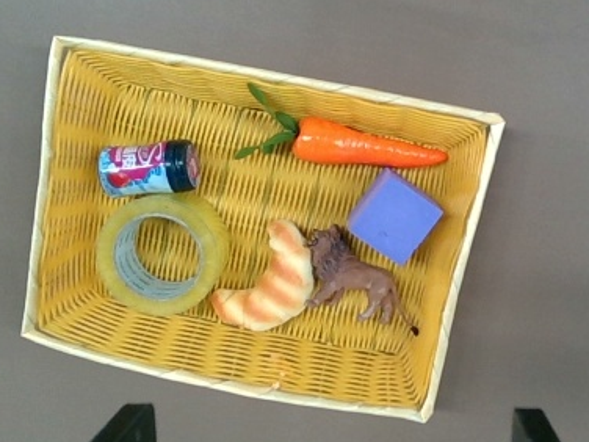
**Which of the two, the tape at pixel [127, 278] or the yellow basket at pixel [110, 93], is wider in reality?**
the yellow basket

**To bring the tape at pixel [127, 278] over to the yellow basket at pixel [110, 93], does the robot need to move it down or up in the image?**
up

